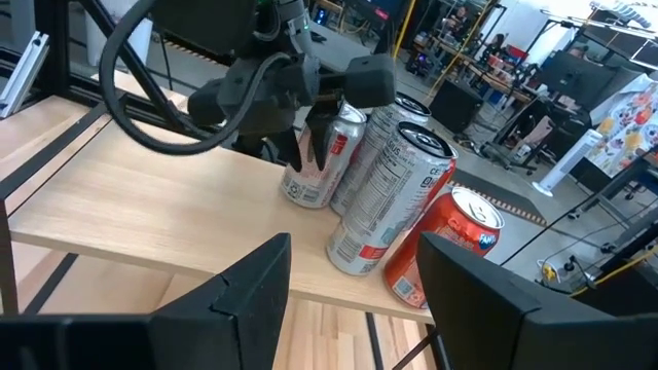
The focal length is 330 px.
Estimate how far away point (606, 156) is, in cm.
351.0
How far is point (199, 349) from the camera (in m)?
0.05
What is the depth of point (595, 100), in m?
3.45
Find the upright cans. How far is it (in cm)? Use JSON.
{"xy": [382, 195], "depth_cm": 30.2}
